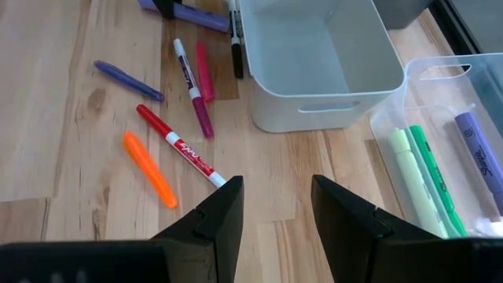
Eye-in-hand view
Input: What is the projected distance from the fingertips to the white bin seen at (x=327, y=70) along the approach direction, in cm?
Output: roughly 23.0 centimeters
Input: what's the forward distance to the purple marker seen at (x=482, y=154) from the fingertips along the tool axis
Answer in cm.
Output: roughly 15.9 centimeters
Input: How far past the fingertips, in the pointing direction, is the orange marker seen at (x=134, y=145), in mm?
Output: roughly 130 millimeters
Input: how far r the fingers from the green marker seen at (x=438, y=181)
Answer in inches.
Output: roughly 8.8 inches
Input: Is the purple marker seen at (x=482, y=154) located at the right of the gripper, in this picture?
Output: yes
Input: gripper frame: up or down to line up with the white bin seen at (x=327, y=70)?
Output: up
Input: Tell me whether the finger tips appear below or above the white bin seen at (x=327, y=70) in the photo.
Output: below
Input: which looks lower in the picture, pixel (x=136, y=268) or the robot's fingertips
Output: pixel (x=136, y=268)
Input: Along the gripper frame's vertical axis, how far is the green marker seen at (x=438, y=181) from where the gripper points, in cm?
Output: down by 7.0 centimeters
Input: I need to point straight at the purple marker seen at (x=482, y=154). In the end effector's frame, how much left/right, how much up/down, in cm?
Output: right by 23.7 centimeters, down by 5.4 centimeters
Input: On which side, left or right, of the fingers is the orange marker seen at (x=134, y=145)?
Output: left
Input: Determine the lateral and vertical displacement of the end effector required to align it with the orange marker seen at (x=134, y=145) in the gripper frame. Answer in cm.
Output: left by 12.9 centimeters, down by 3.3 centimeters
